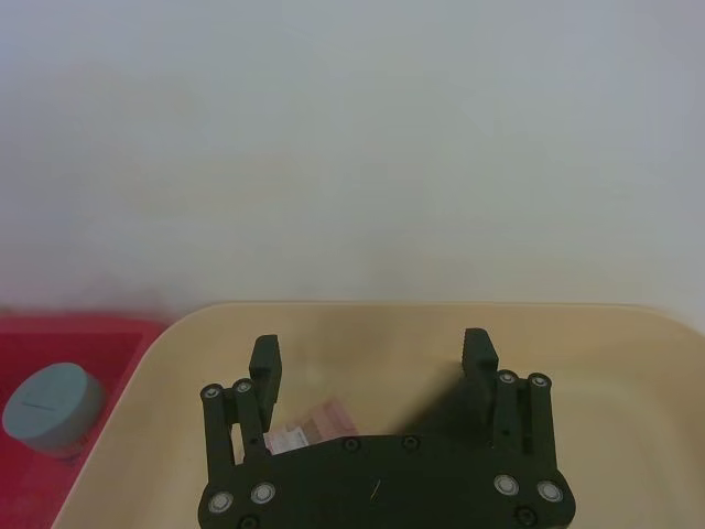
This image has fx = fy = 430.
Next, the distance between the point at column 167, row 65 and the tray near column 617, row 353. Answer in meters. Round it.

0.31

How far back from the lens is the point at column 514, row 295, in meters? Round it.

0.27

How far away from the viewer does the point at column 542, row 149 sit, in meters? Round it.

0.20

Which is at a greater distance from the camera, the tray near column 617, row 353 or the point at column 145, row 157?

tray near column 617, row 353

